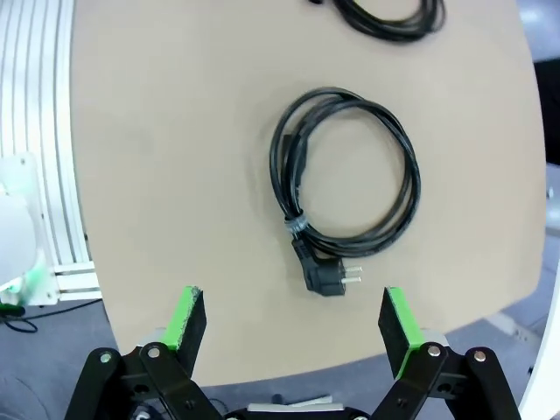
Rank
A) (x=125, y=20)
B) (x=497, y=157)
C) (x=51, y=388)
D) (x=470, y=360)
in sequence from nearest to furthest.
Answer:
(x=470, y=360) < (x=125, y=20) < (x=497, y=157) < (x=51, y=388)

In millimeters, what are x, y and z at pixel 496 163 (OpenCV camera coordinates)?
(271, -69, 333)

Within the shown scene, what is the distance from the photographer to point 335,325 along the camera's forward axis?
0.33 meters

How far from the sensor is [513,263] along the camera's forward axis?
1.192ft

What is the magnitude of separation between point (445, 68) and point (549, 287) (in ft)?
6.62

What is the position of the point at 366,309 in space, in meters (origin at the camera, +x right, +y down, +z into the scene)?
(0.092, 0.100, 0.329)

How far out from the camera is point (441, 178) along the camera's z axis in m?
0.32

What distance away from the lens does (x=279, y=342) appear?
31.8cm

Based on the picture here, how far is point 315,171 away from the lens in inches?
11.66

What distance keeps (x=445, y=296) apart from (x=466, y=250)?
6.2 cm

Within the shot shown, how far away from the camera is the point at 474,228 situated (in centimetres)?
34.0

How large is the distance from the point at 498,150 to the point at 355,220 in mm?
220

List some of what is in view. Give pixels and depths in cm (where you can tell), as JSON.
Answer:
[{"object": "worktop", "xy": [176, 130], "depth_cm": 27.0}, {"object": "plug-ended cable", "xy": [297, 223]}]

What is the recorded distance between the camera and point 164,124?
10.53 inches

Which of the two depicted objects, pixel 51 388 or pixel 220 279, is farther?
pixel 51 388

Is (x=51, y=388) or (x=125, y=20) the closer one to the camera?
(x=125, y=20)

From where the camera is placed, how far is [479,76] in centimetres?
31.2

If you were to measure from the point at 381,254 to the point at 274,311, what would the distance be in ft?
0.41
